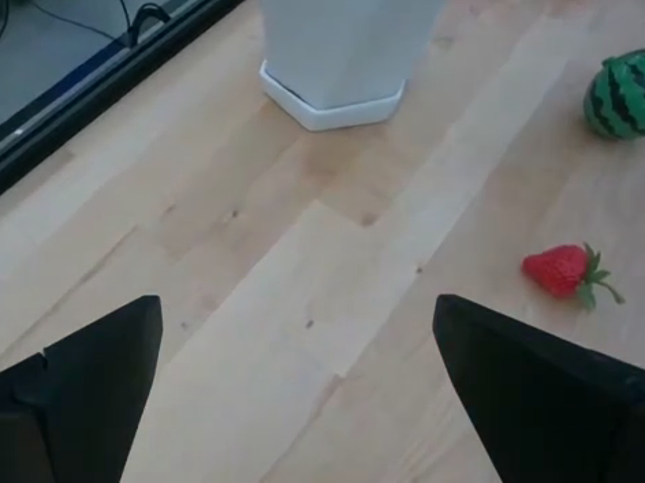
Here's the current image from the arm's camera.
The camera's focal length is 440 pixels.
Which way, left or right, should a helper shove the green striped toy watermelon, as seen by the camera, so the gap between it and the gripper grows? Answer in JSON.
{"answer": "right"}
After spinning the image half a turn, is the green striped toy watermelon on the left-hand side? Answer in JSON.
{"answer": "yes"}
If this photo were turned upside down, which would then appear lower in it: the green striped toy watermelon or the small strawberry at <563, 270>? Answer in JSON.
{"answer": "the green striped toy watermelon"}
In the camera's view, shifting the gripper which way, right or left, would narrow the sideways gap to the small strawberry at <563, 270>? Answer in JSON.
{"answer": "right"}
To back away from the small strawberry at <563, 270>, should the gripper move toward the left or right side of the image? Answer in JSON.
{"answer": "left"}
